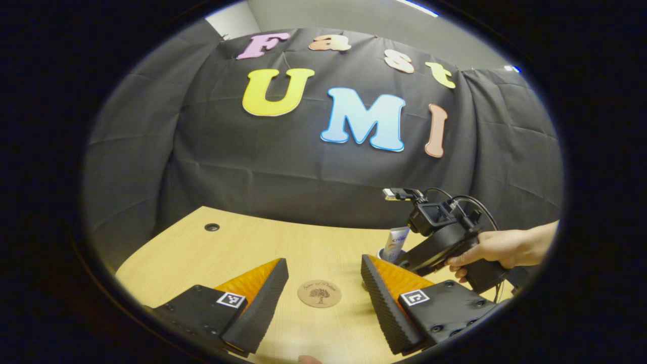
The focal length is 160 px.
1. Say the depth of the spot at (x=410, y=105). Round it. Use a full sentence.
Along the camera's viewing axis, the spot at (x=410, y=105) is 69 cm out.
2. Note to self: check how much farther the spot at (x=283, y=77) is from the camera than the spot at (x=435, y=275). Round it. Use a full sentence.
Compared with the spot at (x=435, y=275), the spot at (x=283, y=77) is farther from the lens by 28 cm.
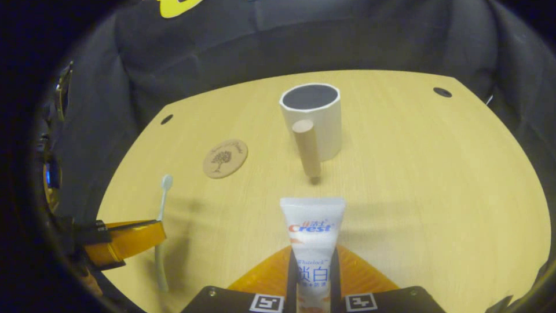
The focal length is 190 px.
3. Say the depth of the spot at (x=291, y=68). Round it. Use a full sentence.
Along the camera's viewing axis, the spot at (x=291, y=68) is 56 cm out.
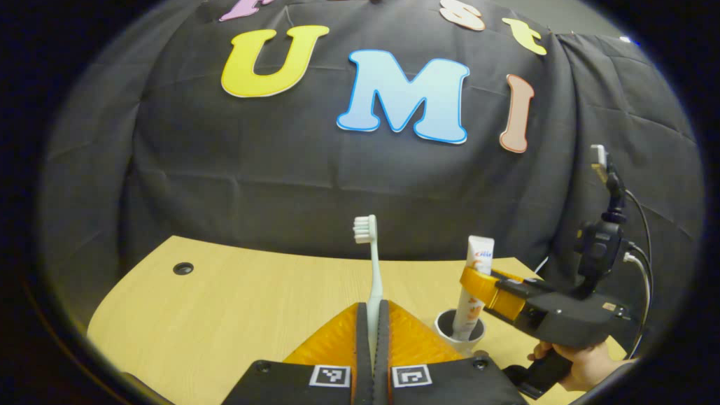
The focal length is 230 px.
4. Say the depth of the spot at (x=228, y=285). Round it. Use a full sentence.
Along the camera's viewing axis, the spot at (x=228, y=285) is 41 cm out.
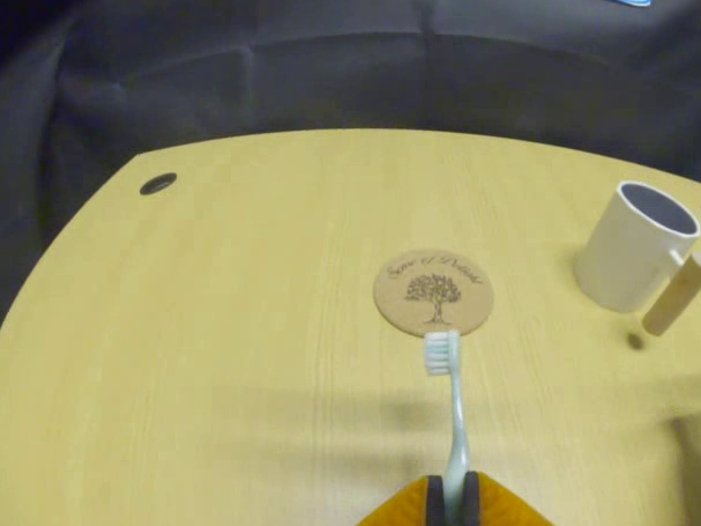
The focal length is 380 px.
5. Say the depth of the spot at (x=404, y=297). Round it. Use a full sentence.
Along the camera's viewing axis, the spot at (x=404, y=297) is 28 cm out.
